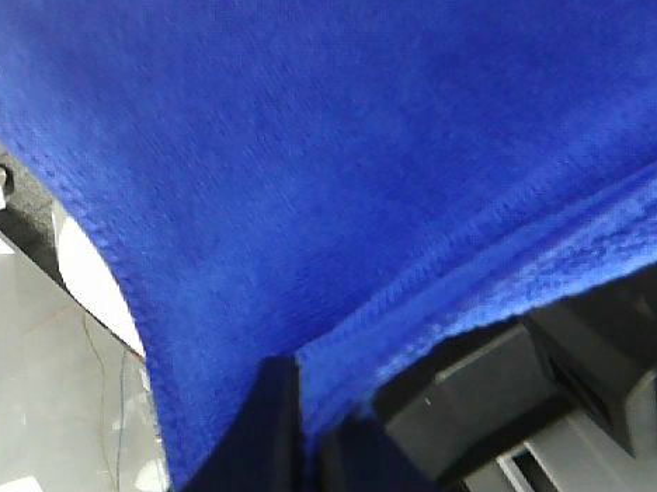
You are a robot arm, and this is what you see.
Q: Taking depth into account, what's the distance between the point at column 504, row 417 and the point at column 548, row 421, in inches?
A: 0.8 inches
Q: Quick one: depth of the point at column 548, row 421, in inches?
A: 13.0 inches
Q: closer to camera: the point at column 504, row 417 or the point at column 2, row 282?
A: the point at column 504, row 417
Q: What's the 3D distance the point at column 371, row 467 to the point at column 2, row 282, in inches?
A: 32.7 inches
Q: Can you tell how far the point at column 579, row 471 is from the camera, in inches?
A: 12.8 inches
